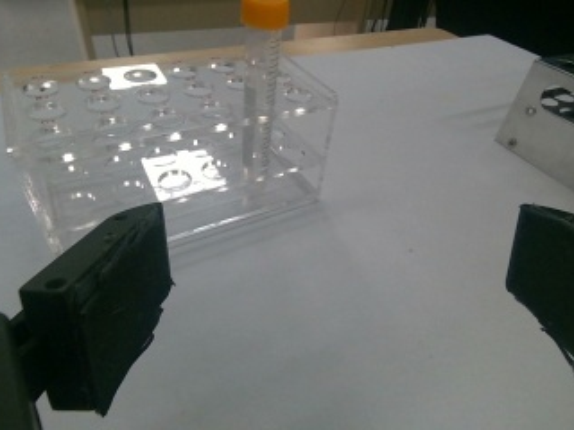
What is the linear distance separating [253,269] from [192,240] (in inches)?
1.58

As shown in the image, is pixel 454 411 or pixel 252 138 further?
pixel 252 138

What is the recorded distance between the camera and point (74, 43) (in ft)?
6.92

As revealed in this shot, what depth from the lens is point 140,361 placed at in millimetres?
169

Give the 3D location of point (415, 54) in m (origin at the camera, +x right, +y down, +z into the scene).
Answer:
(0.163, -0.204, 0.489)

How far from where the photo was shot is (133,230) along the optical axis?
8.1 cm

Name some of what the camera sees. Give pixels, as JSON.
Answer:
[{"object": "clear rack", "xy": [95, 153]}]

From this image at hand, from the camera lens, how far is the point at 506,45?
555 millimetres

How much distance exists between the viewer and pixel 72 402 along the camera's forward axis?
6.6 centimetres

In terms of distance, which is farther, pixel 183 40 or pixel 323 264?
pixel 183 40

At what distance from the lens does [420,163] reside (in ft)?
1.00

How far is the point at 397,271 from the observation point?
0.720 feet

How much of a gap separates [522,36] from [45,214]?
1.35 m

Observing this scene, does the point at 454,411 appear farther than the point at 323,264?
No

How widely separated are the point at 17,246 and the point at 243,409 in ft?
0.49

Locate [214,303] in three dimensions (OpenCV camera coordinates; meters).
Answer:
(-0.036, 0.044, 0.194)

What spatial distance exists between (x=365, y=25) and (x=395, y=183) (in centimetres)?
171.0

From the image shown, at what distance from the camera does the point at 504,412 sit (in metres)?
0.16
